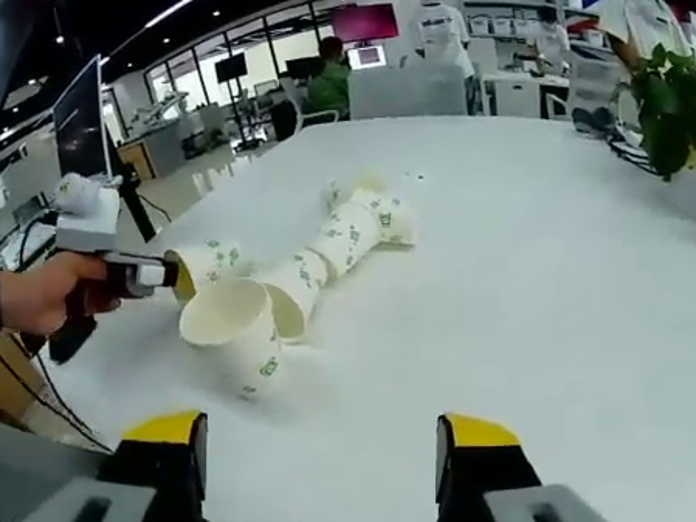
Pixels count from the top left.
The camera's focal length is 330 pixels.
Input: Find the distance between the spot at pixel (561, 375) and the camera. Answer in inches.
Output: 8.9 inches
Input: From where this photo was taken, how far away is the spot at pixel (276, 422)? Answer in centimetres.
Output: 24.4 centimetres
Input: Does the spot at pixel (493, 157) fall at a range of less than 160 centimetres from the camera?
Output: Yes
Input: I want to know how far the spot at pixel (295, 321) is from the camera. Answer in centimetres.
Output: 30.2 centimetres
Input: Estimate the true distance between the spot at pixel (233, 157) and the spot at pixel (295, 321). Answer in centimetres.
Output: 442.8 centimetres
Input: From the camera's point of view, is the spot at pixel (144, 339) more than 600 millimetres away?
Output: No
